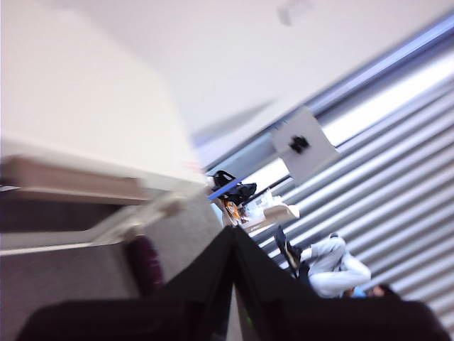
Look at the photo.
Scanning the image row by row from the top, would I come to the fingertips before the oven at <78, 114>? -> no
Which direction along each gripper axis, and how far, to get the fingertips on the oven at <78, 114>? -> left by 141 mm / up by 16 mm / forward by 189 mm
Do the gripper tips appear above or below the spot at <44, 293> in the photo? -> above
